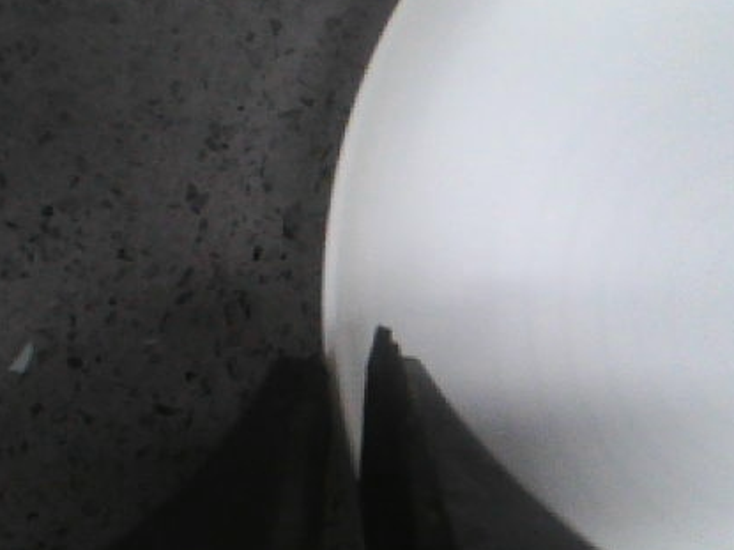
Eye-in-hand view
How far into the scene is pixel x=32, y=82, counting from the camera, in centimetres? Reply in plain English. The camera is separated from pixel x=32, y=82 by 13.1 cm.
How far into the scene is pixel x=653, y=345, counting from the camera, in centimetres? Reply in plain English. The camera is separated from pixel x=653, y=345 by 15.7 cm.
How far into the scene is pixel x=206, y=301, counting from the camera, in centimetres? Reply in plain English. The camera is separated from pixel x=206, y=301 by 13.7 cm.
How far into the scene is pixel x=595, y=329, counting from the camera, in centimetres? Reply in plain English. The camera is separated from pixel x=595, y=329 by 15.3 cm.
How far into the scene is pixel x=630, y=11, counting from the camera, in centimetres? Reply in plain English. The camera is separated from pixel x=630, y=11 by 15.6 cm.
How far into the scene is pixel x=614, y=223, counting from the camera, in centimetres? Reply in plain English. The camera is separated from pixel x=614, y=223 by 15.5 cm.
